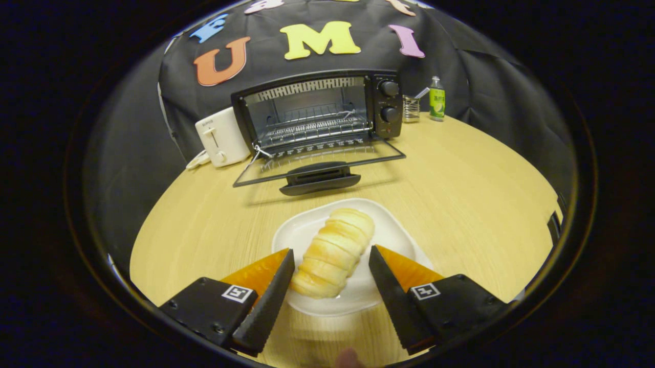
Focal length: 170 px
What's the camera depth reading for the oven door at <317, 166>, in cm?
Roughly 20.9 centimetres.
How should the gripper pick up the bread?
Gently, so it doesn't get squashed.
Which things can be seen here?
A black toaster oven, a white appliance, bread on a white plate, a green bottle, colourful letters and a gripper.
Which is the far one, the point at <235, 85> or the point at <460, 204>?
The point at <235, 85>.
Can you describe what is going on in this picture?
A gripper with two orange and black fingers is held over a wooden table, near a plate of bread, with an open toaster oven behind it.
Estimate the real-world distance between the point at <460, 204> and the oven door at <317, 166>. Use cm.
Roughly 21.4 centimetres.
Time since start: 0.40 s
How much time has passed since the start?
0.40 s
